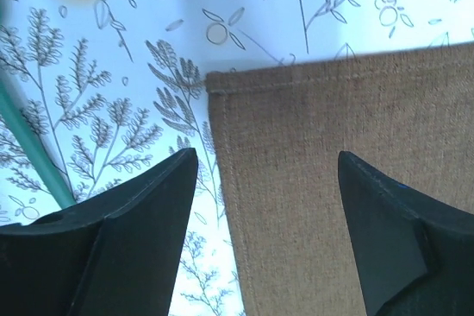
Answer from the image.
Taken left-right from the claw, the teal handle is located 116 millimetres left.
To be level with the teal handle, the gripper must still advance 12 millimetres.
